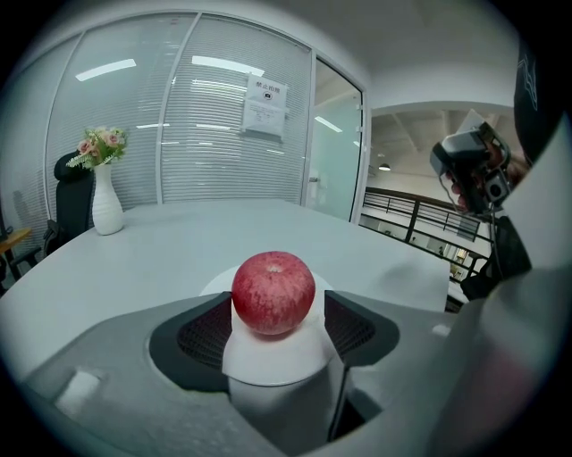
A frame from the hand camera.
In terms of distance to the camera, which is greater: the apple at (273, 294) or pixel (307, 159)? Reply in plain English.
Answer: Of the apple at (273, 294) and pixel (307, 159), the one sitting further away is pixel (307, 159).
